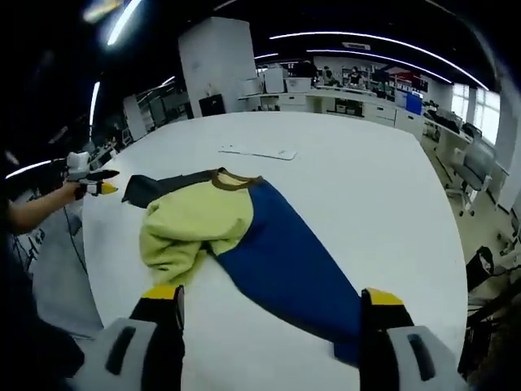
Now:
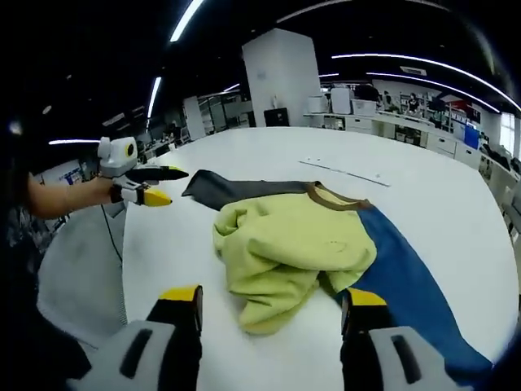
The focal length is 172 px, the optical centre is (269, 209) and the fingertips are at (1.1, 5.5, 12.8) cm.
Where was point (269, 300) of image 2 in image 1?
[168, 266]
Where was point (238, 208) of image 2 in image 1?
[154, 203]
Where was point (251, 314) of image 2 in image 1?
[159, 278]
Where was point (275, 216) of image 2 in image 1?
[175, 204]
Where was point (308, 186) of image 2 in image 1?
[213, 173]
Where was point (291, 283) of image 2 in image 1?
[182, 253]
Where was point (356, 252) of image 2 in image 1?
[231, 222]
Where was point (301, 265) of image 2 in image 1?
[185, 238]
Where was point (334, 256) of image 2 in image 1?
[212, 228]
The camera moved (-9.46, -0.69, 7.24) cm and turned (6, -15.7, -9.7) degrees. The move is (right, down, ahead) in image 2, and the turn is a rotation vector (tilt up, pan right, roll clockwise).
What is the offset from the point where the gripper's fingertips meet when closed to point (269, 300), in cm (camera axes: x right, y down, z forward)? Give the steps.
Match in image 1: (168, 266)
Lens distortion: too large to triangulate
Depth: about 14.9 cm
Right of the camera: about 0.0 cm
Down from the camera: about 8.8 cm
Offset = (right, down, depth) - fingertips = (0.0, 8.8, 14.9) - (1.1, 5.5, 12.8) = (-1.1, 3.3, 2.1) cm
Between the fingers? no
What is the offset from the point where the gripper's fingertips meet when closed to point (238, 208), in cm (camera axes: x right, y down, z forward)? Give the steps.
Match in image 1: (154, 203)
Lens distortion: too large to triangulate
Depth: about 27.7 cm
Right of the camera = (x - centre x) * depth / focal length = (238 - 269) * 27.7 / 172 = -5.0 cm
Down from the camera = (y - centre y) * depth / focal length = (208 - 209) * 27.7 / 172 = -0.2 cm
Offset = (right, down, depth) - fingertips = (-5.0, -0.2, 27.7) - (1.1, 5.5, 12.8) = (-6.1, -5.7, 14.9) cm
Between the fingers? no
